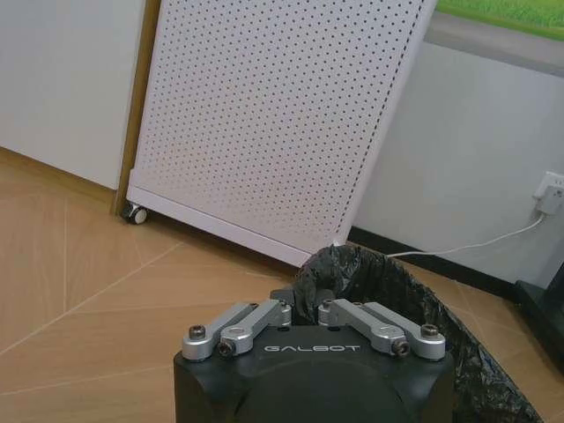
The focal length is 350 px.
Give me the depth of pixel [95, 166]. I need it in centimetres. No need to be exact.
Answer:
88cm
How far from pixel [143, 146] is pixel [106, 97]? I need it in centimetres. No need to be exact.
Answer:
14cm
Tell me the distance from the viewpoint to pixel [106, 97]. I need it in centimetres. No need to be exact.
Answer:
82cm
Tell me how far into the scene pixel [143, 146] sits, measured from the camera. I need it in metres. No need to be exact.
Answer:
0.85m
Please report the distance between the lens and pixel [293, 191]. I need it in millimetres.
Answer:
779mm
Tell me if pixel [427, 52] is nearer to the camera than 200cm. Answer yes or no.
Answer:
yes
